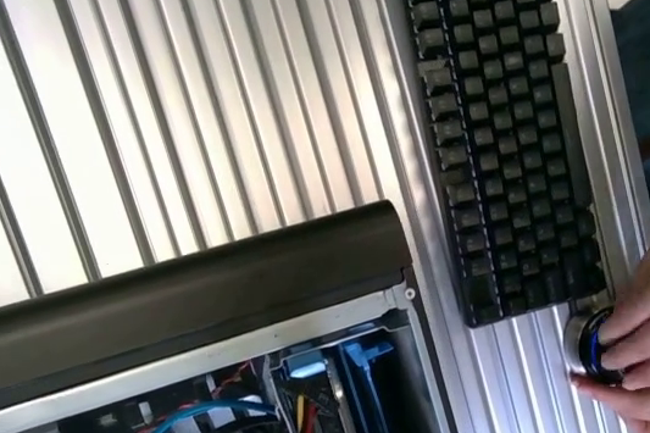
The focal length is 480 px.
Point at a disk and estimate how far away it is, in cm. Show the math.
Pixel: (577, 342)
Endpoints: (585, 313), (597, 381)
Size in the image = sqrt((597 - 585)^2 + (381 - 313)^2) = 69 px
Actual size ≈ 5.9 cm
Depth = focal length * actual size / size in the image = 480 * 5.9 / 69 = 41.0 cm
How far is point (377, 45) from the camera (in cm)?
37.7
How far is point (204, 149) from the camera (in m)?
0.356
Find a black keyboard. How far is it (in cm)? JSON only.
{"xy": [503, 142], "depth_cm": 36.7}
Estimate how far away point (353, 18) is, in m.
0.373
